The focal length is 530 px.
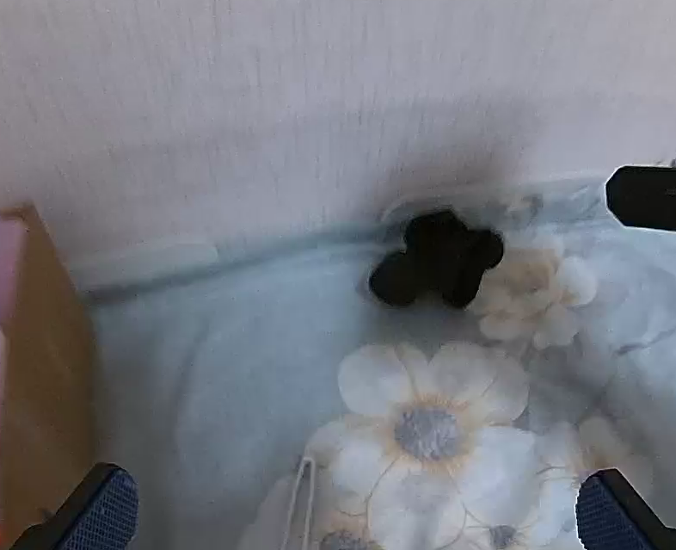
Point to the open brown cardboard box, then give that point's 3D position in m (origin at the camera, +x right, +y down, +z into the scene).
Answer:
(58,346), at (-0.140, 0.031, 0.237)

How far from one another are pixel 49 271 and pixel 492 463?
0.818 feet

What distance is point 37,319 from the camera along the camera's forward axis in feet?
0.713

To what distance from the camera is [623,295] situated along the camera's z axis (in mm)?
323

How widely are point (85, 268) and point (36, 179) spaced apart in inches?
2.82

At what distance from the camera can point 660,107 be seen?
36.7 cm

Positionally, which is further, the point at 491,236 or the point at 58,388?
the point at 491,236

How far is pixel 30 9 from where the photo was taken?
0.717 ft

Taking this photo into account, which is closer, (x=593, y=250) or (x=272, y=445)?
(x=272, y=445)

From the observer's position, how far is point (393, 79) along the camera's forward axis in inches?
12.40

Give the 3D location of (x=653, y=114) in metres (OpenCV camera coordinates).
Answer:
(0.258, -0.144, 0.372)

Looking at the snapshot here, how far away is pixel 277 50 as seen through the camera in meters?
0.285

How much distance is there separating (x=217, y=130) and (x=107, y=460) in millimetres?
200

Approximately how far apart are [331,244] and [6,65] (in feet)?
0.753

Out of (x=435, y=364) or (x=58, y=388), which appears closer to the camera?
(x=58, y=388)

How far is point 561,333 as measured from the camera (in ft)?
0.998

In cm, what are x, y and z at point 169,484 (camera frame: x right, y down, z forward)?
(-8.6, 10.2, 24.1)

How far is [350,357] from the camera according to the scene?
0.957ft
